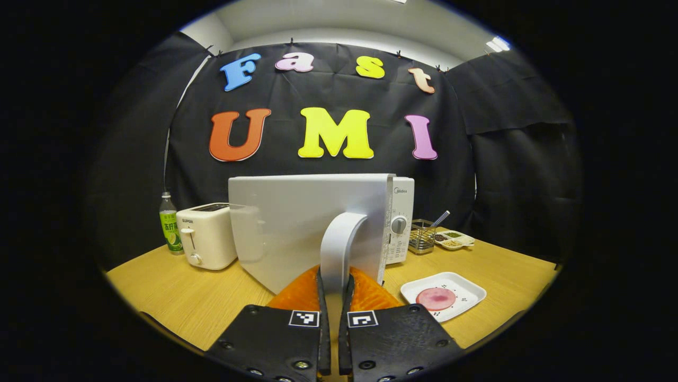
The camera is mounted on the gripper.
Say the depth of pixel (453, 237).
About 49 cm
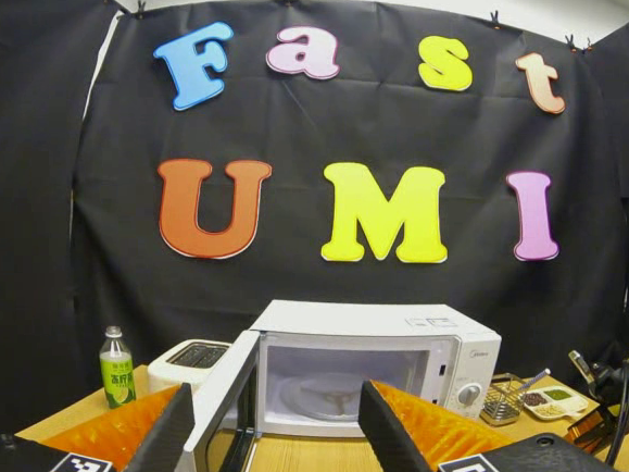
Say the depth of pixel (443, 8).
About 96 cm
